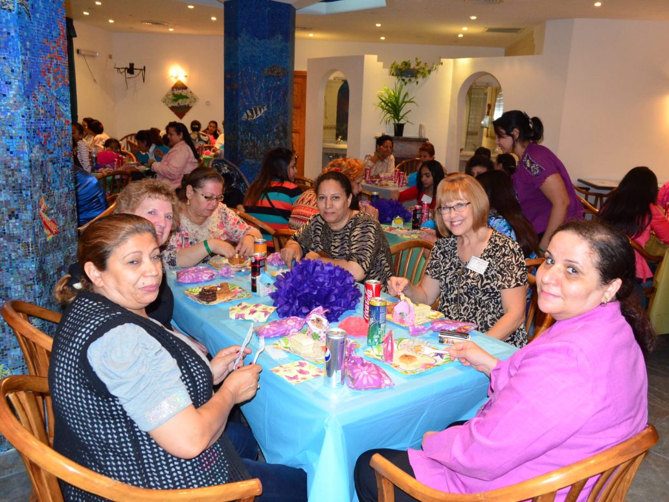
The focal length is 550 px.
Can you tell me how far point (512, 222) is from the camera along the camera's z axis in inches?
138

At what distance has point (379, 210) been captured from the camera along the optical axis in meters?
5.07

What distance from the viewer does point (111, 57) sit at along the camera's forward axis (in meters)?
13.5

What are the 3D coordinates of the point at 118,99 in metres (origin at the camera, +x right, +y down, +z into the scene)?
(-5.30, -3.72, 13.73)

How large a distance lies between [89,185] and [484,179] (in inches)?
111

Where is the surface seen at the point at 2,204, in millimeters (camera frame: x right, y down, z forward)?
(-1460, -205, 2476)

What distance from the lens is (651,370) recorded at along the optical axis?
3.99 meters

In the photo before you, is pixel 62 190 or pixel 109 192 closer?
pixel 62 190

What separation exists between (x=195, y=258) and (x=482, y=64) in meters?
8.03

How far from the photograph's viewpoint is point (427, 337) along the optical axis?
7.58 feet

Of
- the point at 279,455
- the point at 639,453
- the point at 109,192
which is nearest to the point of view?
the point at 639,453

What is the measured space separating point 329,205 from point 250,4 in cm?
472

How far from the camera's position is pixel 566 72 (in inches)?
317

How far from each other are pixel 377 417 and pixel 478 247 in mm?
1193

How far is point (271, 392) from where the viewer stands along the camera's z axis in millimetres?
1930

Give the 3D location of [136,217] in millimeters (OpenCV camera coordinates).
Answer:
(-603, -101, 1707)

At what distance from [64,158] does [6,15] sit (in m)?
0.68

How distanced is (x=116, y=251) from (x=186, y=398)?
0.48 m

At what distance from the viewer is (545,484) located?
1.27 m

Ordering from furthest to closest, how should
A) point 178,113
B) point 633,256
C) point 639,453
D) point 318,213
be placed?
point 178,113, point 318,213, point 633,256, point 639,453

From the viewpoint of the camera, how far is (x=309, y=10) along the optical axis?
29.6ft

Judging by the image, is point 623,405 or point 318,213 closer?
point 623,405

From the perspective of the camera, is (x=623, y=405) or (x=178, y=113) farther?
(x=178, y=113)
